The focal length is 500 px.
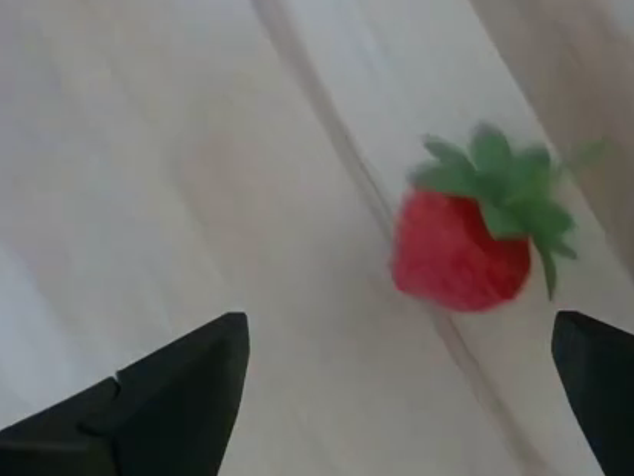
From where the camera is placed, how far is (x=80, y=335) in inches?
6.64

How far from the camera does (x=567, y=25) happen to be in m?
0.114

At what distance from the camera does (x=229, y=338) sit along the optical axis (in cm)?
9.4

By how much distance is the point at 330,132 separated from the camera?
13.6 cm

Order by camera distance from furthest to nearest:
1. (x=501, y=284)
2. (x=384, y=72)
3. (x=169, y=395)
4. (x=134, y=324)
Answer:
(x=134, y=324) → (x=384, y=72) → (x=501, y=284) → (x=169, y=395)

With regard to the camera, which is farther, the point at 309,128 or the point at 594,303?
the point at 309,128

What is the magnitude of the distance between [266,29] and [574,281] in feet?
0.346

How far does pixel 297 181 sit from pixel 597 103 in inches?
3.10

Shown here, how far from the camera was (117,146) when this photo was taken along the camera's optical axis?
15.8 centimetres

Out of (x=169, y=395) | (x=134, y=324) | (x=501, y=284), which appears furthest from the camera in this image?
(x=134, y=324)

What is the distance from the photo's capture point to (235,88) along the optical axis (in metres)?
0.144

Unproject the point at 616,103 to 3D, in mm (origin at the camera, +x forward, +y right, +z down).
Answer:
(112, 71, -32)

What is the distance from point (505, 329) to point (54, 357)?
0.146 meters

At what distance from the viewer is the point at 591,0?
112 millimetres

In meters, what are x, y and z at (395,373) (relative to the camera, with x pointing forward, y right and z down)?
(0.134, 0.022, 0.037)

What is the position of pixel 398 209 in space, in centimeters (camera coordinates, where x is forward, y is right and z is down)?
(13.1, 2.2, -0.7)

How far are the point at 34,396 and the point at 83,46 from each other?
118 millimetres

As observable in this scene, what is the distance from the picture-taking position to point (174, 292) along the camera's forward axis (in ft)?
0.511

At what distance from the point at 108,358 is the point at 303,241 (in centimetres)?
7.8

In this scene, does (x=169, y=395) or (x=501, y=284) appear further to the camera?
(x=501, y=284)

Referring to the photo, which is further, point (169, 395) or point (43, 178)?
point (43, 178)

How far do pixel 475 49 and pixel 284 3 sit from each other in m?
0.053

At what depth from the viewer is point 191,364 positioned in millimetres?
80
